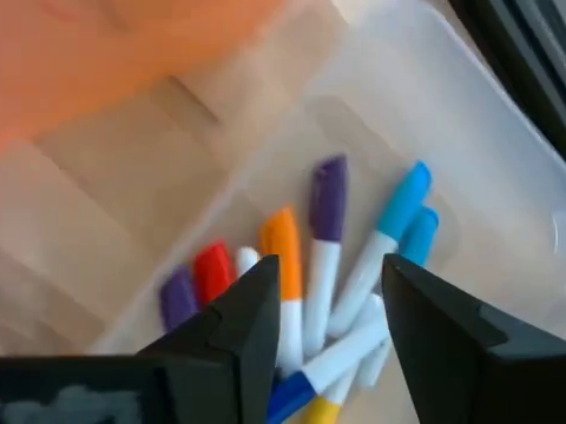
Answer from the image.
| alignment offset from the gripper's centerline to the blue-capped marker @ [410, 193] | 3.9 cm right / 0.1 cm up |
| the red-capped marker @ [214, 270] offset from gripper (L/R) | 4.6 cm left |
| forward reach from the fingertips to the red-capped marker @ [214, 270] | 3.8 cm |
